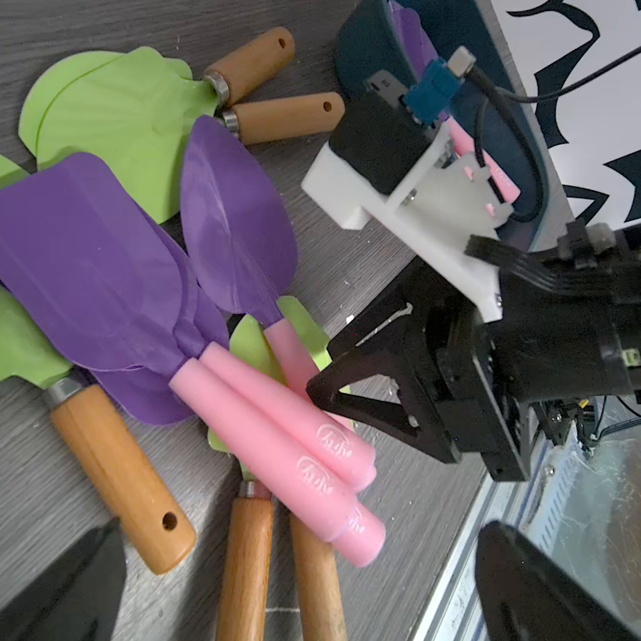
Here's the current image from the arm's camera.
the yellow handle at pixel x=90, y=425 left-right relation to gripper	left
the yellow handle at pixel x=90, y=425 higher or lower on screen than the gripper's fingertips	higher
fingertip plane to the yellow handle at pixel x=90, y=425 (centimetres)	6.9
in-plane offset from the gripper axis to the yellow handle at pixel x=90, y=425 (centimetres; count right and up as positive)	-8.2, -2.5
